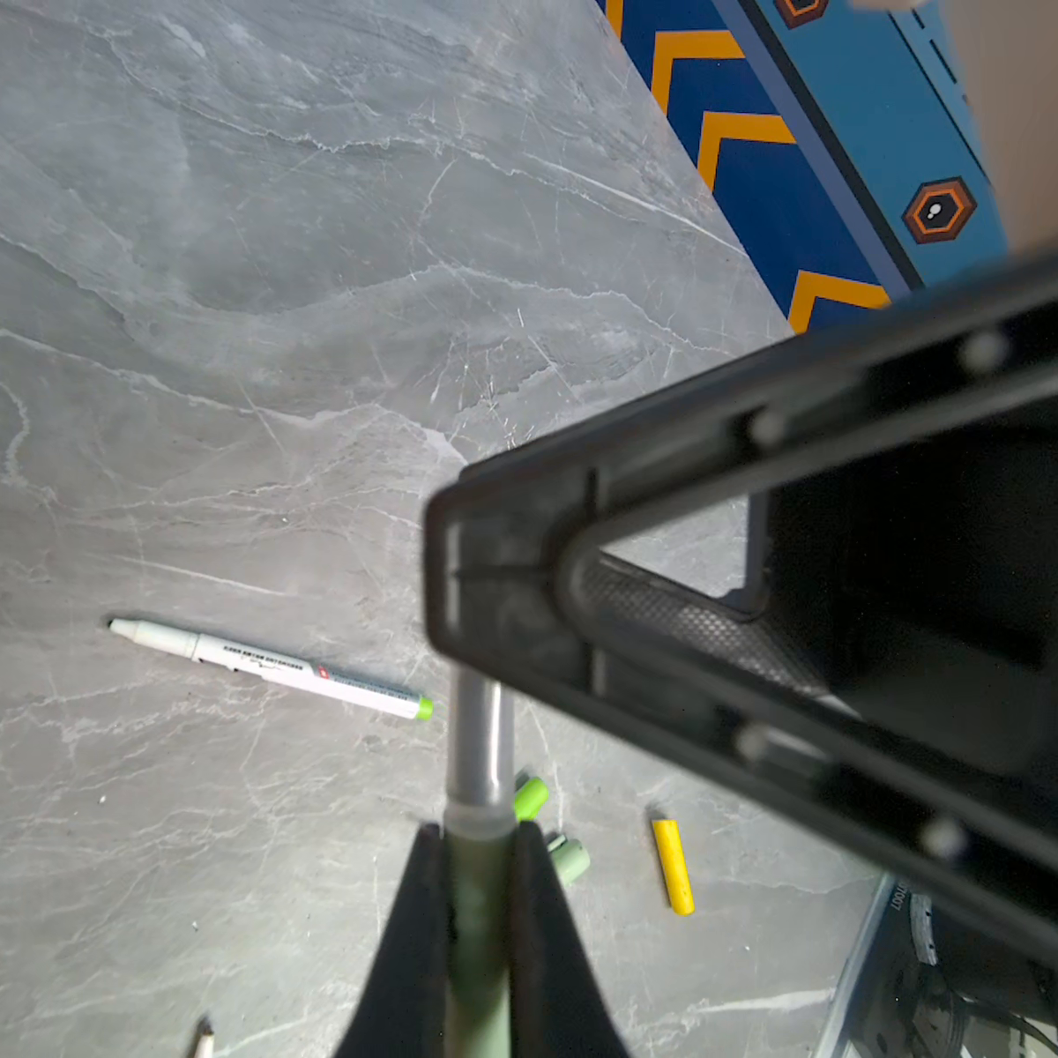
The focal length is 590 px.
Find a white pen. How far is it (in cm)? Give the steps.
Location: (204, 648)
Opposite edges: (108, 621), (431, 710)
Apparent span = sqrt((431 - 108)**2 + (710 - 621)**2) = 335 px
Physical span ~ 12.9 cm
Depth = focal length * physical span / apparent span = 590 * 12.9 / 335 = 22.7 cm
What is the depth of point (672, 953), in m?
0.296
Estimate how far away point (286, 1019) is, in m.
0.213
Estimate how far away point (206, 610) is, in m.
0.236
